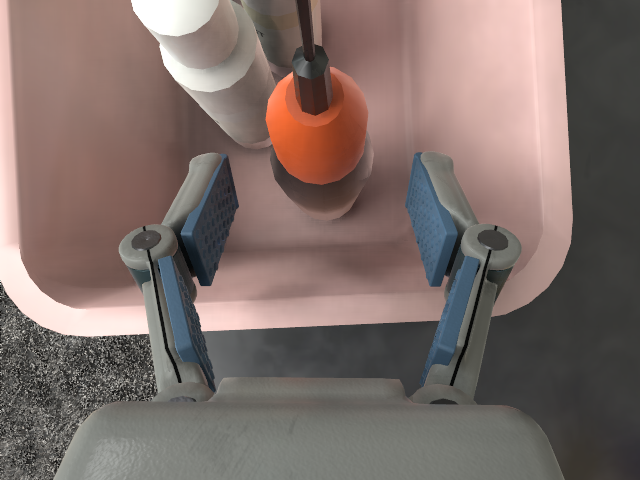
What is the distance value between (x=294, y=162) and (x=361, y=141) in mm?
22

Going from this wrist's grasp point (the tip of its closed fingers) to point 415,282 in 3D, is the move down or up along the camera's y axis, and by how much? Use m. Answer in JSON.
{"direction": "down", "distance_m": 0.035}

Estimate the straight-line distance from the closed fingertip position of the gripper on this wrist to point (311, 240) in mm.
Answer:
144

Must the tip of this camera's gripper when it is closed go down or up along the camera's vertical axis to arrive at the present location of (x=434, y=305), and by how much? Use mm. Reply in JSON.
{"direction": "down", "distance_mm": 43}

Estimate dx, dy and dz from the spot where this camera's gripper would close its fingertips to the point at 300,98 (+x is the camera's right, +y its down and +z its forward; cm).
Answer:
(-0.5, -1.8, -4.5)

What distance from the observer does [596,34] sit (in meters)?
0.276

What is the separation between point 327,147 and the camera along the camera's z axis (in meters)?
0.106

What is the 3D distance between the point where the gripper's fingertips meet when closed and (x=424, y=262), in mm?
44

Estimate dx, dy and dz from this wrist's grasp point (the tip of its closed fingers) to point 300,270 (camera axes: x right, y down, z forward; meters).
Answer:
(-0.011, 0.033, 0.064)

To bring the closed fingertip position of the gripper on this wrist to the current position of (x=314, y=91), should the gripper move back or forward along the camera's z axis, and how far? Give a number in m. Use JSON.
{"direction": "back", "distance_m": 0.051}

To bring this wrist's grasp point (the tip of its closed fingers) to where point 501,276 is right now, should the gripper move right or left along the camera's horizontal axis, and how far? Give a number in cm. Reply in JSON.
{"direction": "right", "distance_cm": 4.8}

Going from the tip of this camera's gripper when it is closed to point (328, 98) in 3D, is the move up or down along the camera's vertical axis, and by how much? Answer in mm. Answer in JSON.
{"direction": "up", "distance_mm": 19}

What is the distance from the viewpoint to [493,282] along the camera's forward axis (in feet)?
0.324

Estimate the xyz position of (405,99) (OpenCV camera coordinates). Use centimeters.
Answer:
(6.4, -10.6, 27.6)

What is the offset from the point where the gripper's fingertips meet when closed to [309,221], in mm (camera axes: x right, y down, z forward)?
(-8, 3, 144)

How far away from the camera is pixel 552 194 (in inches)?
5.69

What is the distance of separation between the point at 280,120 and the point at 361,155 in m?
0.041

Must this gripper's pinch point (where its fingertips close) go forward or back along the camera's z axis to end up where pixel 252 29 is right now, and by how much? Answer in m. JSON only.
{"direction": "forward", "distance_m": 0.033}

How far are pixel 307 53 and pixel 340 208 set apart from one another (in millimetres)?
120

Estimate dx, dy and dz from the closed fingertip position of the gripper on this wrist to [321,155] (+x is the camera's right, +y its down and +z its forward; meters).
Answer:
(0.000, -0.008, -0.026)
